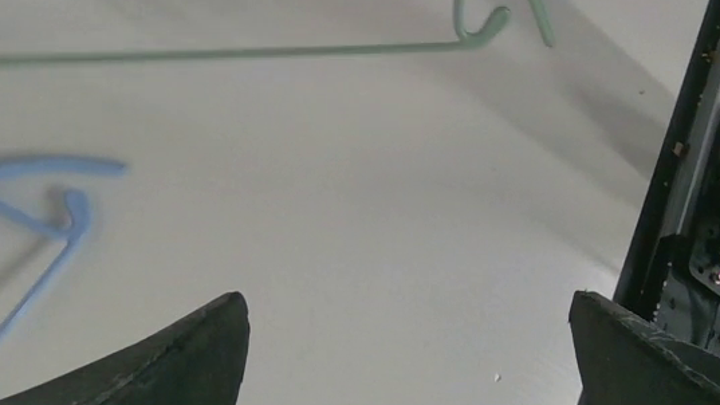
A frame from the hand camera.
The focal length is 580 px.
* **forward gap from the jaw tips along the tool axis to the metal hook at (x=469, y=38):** 32.2 centimetres
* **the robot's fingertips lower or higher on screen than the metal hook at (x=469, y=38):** lower
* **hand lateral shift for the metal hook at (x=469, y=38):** 4.5 centimetres to the right
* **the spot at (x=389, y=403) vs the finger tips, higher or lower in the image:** lower
